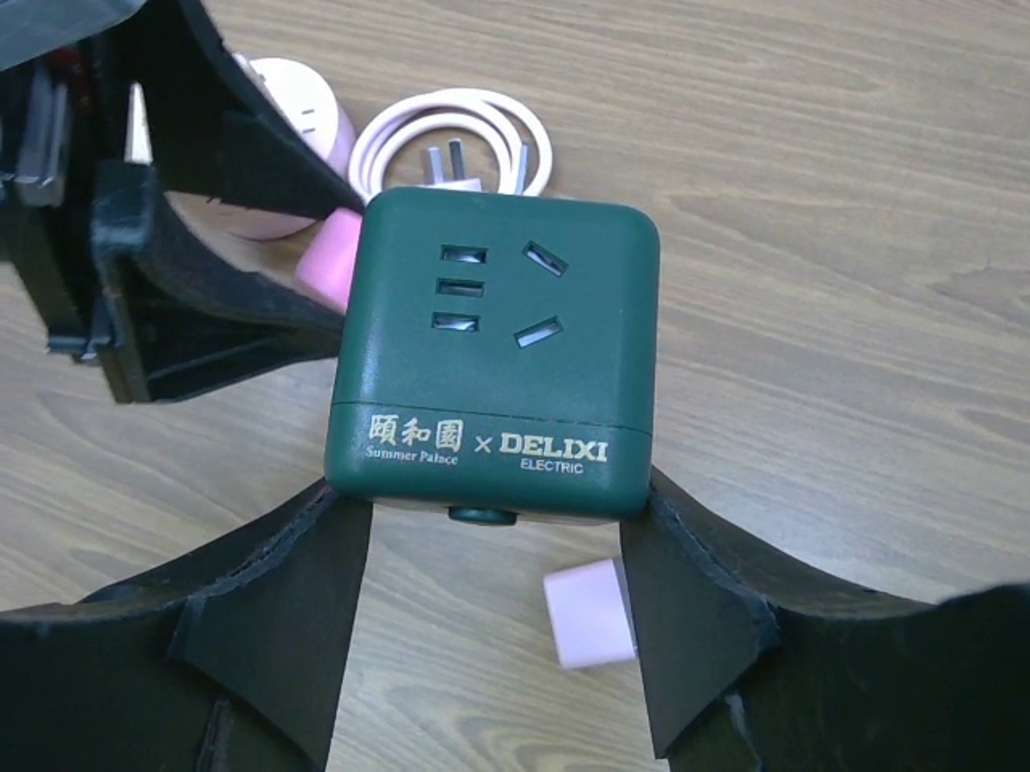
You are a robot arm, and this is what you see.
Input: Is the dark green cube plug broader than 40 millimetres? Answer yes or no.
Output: Yes.
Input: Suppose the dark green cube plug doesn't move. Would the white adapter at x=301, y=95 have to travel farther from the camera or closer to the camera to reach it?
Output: closer
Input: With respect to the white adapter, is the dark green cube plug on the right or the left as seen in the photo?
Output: right
